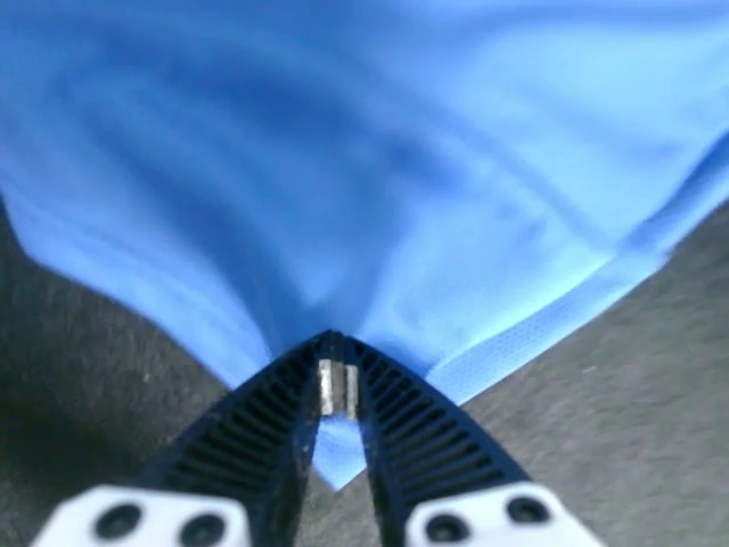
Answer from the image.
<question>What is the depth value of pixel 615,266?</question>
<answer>Approximately 0.135 meters</answer>
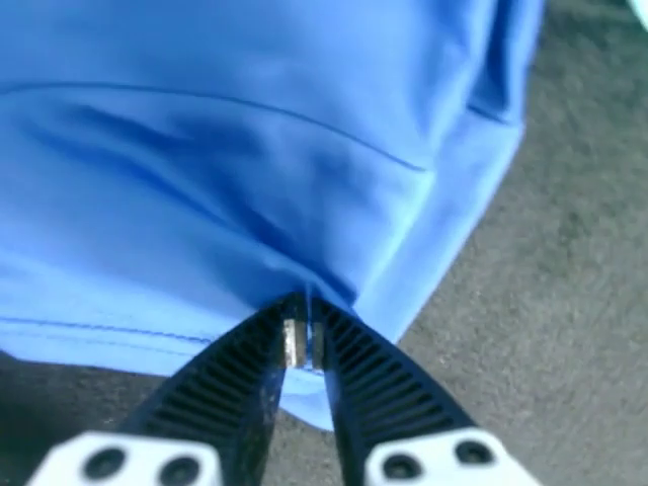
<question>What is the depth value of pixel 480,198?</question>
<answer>Approximately 0.120 meters</answer>
